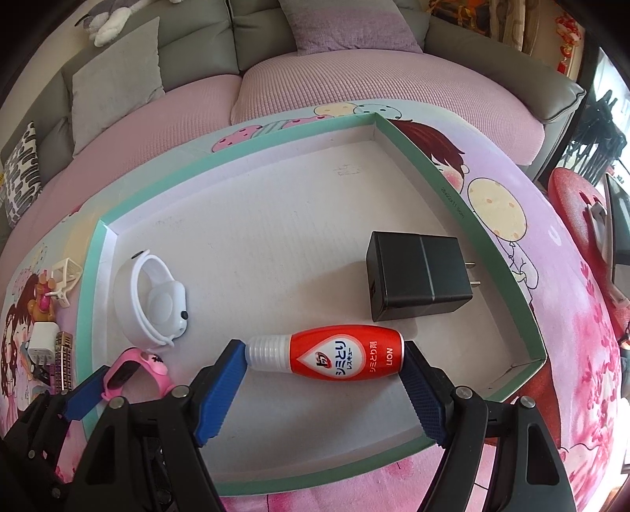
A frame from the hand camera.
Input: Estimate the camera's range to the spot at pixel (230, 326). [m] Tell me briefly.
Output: Approximately 0.136 m.
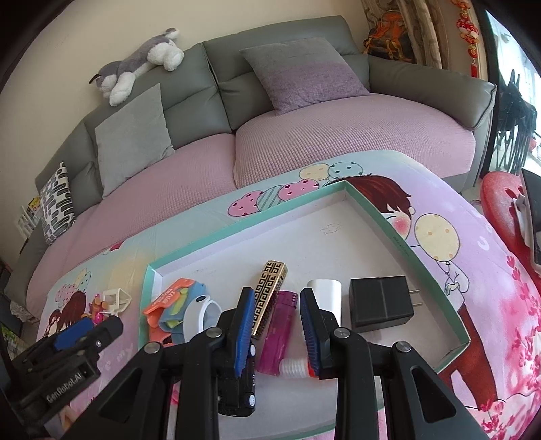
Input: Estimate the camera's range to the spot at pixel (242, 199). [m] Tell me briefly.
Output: Approximately 0.339 m.
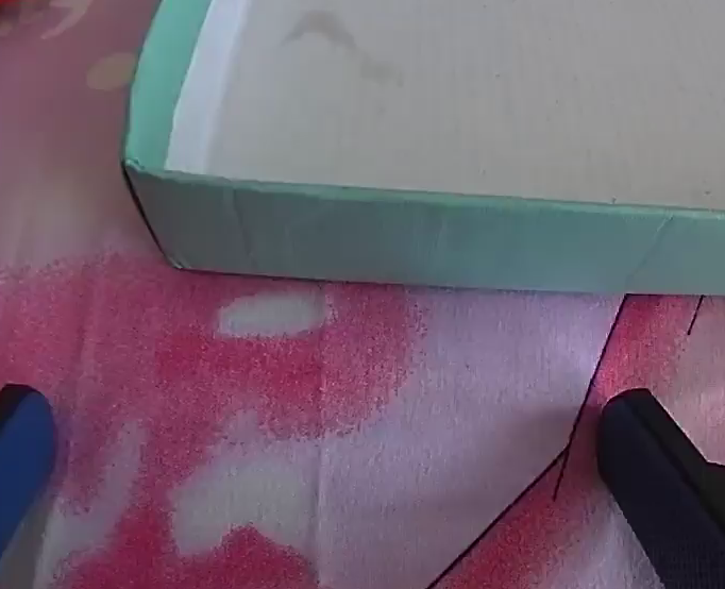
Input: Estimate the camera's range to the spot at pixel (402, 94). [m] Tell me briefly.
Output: Approximately 0.141 m.
